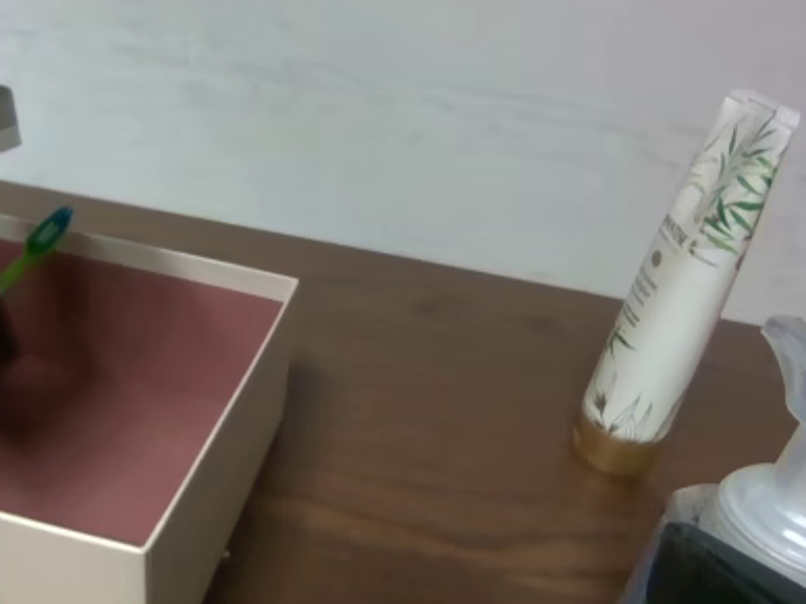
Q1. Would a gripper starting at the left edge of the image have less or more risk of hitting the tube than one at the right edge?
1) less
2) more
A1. 1)

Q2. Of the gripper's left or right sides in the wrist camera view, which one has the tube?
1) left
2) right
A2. 2)

